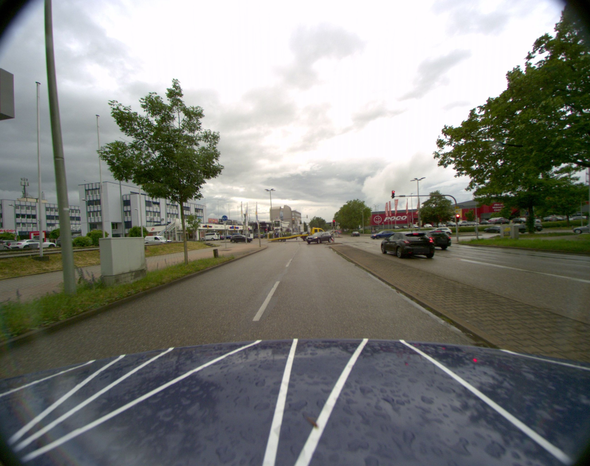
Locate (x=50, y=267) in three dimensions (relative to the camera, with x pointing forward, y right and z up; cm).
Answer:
(961, -1141, -152)

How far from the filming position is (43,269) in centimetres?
929

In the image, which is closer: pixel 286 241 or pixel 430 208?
pixel 286 241

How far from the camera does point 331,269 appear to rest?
939cm

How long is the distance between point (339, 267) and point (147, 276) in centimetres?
758

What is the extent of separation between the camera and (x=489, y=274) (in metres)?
7.32

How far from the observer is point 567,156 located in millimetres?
8151

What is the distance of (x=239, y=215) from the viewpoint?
77330mm

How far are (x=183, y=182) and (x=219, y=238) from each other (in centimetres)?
4853

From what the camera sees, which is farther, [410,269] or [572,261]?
[572,261]

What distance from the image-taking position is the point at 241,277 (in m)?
7.98

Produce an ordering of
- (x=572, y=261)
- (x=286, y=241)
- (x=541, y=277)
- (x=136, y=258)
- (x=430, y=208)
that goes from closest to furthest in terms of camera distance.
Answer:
(x=136, y=258)
(x=541, y=277)
(x=572, y=261)
(x=286, y=241)
(x=430, y=208)

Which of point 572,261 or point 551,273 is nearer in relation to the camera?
point 551,273

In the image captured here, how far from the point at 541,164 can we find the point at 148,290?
53.1 ft

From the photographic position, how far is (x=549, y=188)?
21.2m

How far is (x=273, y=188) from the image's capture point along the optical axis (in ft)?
134

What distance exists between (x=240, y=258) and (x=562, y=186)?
115 ft

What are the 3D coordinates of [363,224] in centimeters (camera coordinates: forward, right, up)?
(7689, 2516, 403)

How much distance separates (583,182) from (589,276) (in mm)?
26280

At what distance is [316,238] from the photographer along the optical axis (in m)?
28.9

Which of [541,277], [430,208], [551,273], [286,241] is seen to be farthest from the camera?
[430,208]

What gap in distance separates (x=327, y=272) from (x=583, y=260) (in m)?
12.1

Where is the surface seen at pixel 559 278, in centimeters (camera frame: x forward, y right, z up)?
(670, 851, -140)
